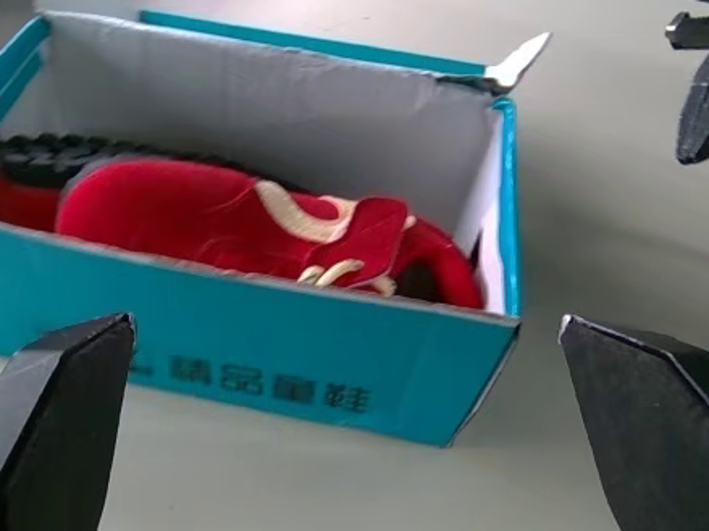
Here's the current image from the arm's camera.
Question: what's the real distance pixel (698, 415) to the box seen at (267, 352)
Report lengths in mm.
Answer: 169 millimetres

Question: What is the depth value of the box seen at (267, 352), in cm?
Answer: 22.6 centimetres

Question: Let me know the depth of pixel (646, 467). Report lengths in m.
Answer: 0.082 metres

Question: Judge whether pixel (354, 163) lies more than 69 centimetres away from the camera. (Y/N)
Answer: N

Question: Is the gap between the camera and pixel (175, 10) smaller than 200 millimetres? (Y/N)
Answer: N

